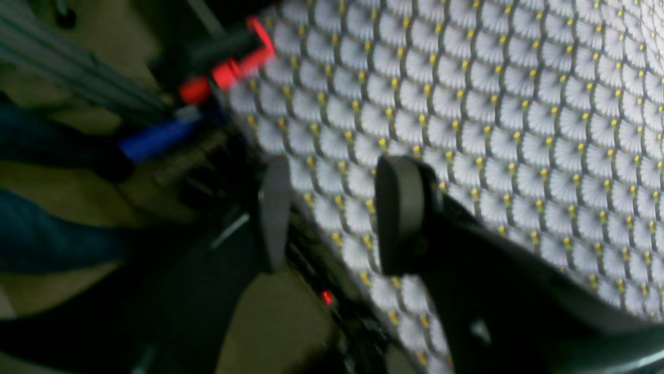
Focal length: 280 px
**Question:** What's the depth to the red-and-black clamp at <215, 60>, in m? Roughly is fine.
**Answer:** Approx. 0.21 meters

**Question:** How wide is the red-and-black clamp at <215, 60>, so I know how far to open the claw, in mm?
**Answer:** Approx. 43 millimeters

